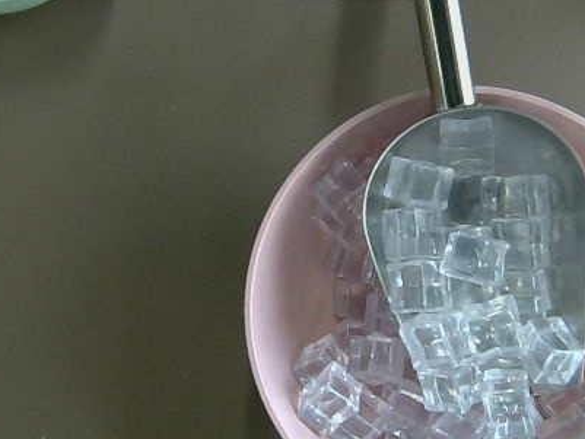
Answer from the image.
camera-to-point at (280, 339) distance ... 33 centimetres
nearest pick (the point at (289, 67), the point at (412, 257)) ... The point at (412, 257)
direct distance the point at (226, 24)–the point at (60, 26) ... 10 centimetres
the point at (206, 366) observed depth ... 39 centimetres
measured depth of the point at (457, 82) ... 28 centimetres
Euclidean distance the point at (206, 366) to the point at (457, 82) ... 22 centimetres
